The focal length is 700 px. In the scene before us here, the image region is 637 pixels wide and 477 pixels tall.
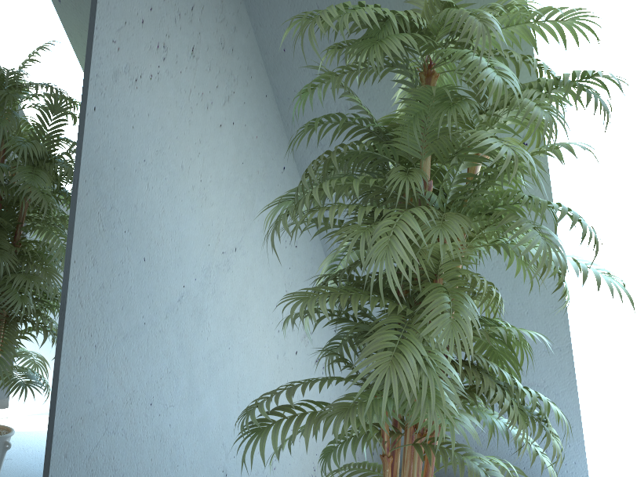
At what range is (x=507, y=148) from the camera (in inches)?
57.8

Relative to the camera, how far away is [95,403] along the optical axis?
2.28 meters

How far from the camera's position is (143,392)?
8.03 feet

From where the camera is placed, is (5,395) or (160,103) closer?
(5,395)

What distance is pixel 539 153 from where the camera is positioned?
5.67ft

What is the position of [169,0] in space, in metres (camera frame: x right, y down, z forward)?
(-0.52, -0.83, 2.48)

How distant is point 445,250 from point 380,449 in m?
2.45

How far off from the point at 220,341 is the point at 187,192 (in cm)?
61

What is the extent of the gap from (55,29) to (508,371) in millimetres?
1682

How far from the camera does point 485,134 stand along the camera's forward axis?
59.0 inches

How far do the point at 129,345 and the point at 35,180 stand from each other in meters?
0.64

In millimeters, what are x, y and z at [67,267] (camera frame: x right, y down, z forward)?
(-789, 92, 2203)

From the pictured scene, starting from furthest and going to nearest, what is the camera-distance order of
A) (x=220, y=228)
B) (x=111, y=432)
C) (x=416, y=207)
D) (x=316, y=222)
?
(x=220, y=228), (x=111, y=432), (x=316, y=222), (x=416, y=207)

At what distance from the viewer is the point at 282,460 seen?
10.2ft

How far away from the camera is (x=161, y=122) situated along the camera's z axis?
2469mm

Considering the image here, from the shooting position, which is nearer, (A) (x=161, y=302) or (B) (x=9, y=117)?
(B) (x=9, y=117)

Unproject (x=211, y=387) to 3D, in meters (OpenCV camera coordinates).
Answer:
(-0.42, 0.58, 2.72)

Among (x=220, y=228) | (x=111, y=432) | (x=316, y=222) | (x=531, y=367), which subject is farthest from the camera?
(x=531, y=367)

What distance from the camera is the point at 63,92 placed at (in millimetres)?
2174

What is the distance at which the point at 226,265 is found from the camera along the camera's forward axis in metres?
2.76

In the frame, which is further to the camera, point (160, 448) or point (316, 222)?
point (160, 448)

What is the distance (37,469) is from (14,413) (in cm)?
20

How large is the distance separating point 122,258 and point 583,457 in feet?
7.21
